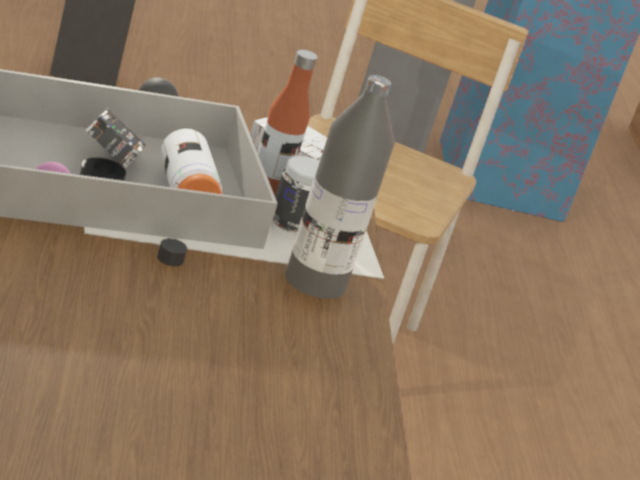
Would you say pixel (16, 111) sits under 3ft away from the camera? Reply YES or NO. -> NO
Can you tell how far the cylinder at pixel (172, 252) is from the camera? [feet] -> about 6.9ft
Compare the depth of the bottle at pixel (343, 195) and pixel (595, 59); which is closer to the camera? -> the bottle at pixel (343, 195)
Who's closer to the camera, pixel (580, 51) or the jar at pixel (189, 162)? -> the jar at pixel (189, 162)
